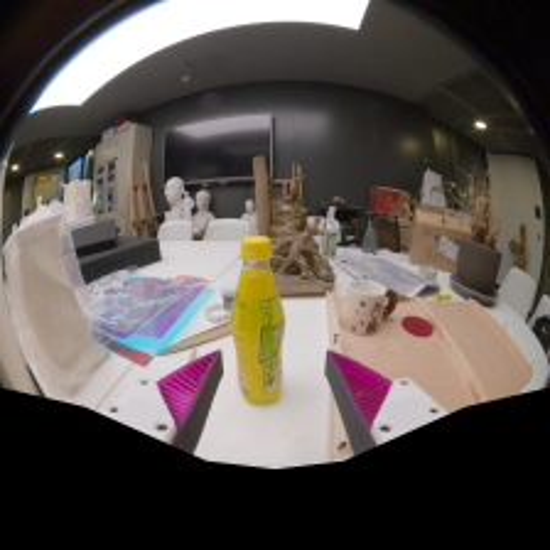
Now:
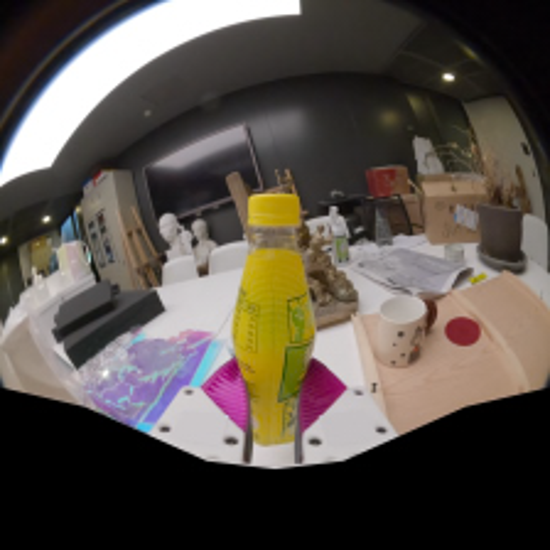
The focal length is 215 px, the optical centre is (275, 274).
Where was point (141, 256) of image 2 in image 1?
[140, 211]
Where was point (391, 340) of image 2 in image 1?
[354, 307]
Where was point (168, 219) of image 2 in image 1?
[175, 183]
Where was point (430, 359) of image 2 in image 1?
[385, 336]
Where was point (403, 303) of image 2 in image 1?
[370, 285]
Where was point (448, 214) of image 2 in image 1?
[432, 241]
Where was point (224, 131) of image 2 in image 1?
[251, 115]
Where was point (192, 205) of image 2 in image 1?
[201, 175]
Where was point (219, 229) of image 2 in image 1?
[221, 204]
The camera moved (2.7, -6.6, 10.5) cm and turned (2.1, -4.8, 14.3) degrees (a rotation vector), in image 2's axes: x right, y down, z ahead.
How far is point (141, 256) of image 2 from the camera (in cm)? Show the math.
Match in image 1: (140, 211)
Lens distortion: too large to triangulate
Depth ≈ 239.2 cm
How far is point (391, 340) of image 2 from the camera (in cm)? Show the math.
Match in image 1: (354, 307)
Lens distortion: too large to triangulate
Depth ≈ 28.5 cm
